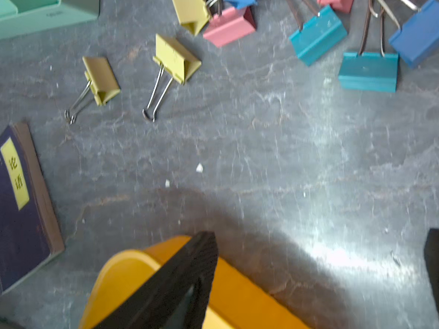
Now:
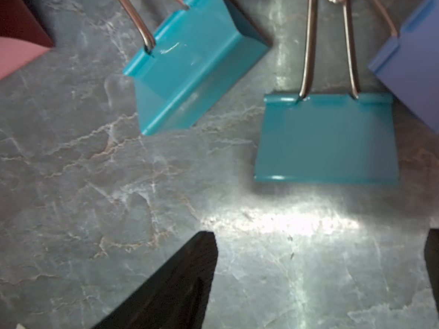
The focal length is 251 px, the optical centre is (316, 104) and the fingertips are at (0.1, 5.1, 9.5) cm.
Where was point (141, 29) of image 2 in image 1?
[298, 22]
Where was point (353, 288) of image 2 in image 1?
[374, 153]
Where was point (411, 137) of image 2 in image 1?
[407, 77]
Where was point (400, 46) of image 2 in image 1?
[401, 32]
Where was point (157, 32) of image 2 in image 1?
[304, 24]
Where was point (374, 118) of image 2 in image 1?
[389, 61]
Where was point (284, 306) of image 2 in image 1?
[337, 161]
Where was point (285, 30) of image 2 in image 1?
[355, 28]
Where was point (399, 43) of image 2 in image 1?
[401, 31]
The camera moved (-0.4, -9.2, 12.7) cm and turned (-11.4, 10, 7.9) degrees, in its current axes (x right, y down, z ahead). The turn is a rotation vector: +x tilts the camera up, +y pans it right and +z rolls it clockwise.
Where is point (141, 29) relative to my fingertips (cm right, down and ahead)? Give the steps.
Same point in image 1: (298, 22)
Lens distortion: small
With the camera's turn undone = (298, 22) rotated by (11.4, -10, -7.9) degrees = (233, -35)
Shift in x = 233 - 141 = 92 px
Pixels from centre = 233 - 316 = -83 px
Depth = (focal length * move right - pixels from centre * move ahead) / shift = (251 * (-0.4) - (-83) * 12.7) / 92 = (-100.4 - (-1054.1)) / 92 = 953.7 / 92 = 10.4 cm
Right of the camera ~ -7.3 cm
Down from the camera ~ -2.9 cm
Offset = (right, down, depth) - fingertips = (-7.3, -2.9, 10.4) - (0.1, 5.1, 9.5) = (-7.4, -8.0, 0.9) cm
Would the fingertips close on that exact spot? no
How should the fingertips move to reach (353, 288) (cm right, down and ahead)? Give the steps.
Same point in image 1: (374, 153)
Lens distortion: small
With the camera's turn undone = (374, 153) rotated by (11.4, -10, -7.9) degrees = (331, 97)
Shift in y = 97 - 288 = -191 px
Pixels from centre = 97 - 104 = -7 px
Depth = (focal length * move down - pixels from centre * move ahead) / shift = (251 * (-9.2) - (-7) * 12.7) / (-191) = (-2309.2 - (-88.9)) / (-191) = -2220.3 / (-191) = 11.6 cm
Right of the camera ~ 1.7 cm
Down from the camera ~ 7.9 cm
Offset = (right, down, depth) - fingertips = (1.7, 7.9, 11.6) - (0.1, 5.1, 9.5) = (1.6, 2.8, 2.1) cm
Would the fingertips close on that exact spot? no
